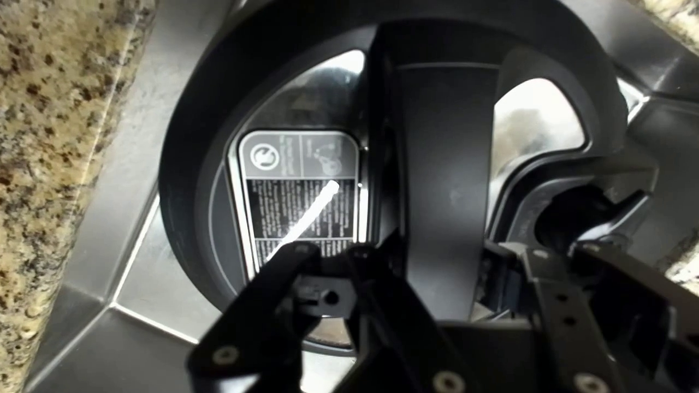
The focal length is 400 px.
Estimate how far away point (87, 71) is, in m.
0.245
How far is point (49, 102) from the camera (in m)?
0.252
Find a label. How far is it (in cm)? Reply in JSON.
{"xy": [299, 164], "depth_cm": 16.1}
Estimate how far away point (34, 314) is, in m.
0.316
